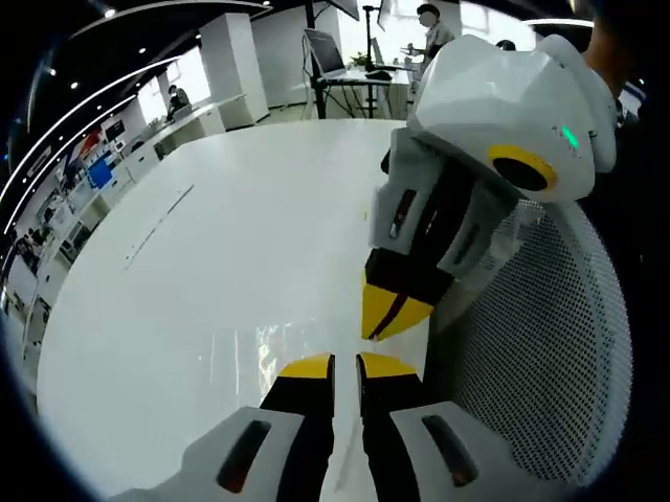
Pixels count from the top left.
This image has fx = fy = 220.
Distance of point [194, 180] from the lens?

52.0 cm.

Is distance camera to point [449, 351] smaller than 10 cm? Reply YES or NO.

NO.

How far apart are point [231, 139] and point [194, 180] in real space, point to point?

30.6 cm.

